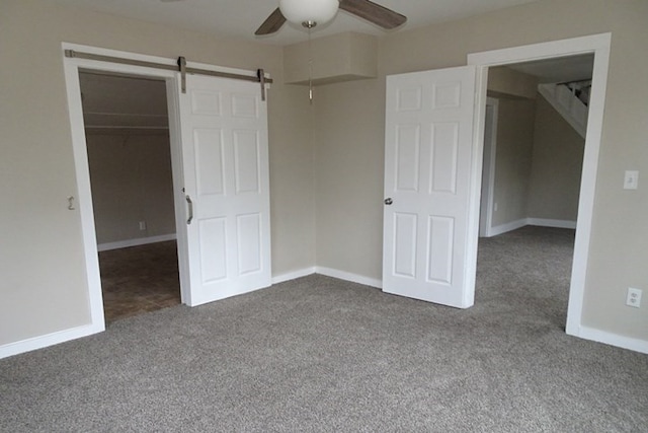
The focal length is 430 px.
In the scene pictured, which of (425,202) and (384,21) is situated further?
(425,202)

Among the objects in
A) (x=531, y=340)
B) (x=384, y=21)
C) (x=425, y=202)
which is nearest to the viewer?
(x=384, y=21)

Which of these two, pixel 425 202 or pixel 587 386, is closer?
pixel 587 386

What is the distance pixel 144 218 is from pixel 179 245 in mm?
2808

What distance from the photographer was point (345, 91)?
4.22 m

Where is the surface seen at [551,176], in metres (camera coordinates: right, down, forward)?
(3.83, -0.66, 7.16)

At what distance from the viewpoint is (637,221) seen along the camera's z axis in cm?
277

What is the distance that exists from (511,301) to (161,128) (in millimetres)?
4746

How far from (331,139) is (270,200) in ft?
2.93

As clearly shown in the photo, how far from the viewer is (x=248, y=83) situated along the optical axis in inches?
155

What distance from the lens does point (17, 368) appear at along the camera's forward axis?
270 centimetres

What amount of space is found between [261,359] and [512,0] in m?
2.98

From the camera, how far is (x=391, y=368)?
2.66 metres

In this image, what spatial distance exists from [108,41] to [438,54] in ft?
8.47

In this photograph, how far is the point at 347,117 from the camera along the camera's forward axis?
13.9 feet

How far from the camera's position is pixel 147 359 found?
9.21 ft

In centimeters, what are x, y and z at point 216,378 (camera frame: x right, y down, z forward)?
(-65, 97, 256)

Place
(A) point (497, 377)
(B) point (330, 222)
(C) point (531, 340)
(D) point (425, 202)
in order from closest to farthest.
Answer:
(A) point (497, 377), (C) point (531, 340), (D) point (425, 202), (B) point (330, 222)

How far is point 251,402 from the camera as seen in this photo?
2322 millimetres

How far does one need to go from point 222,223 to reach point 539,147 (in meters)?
5.81

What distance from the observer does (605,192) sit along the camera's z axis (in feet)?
9.39

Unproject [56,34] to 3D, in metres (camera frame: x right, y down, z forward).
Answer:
(-1.81, -1.23, 2.88)

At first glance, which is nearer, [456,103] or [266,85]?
[456,103]
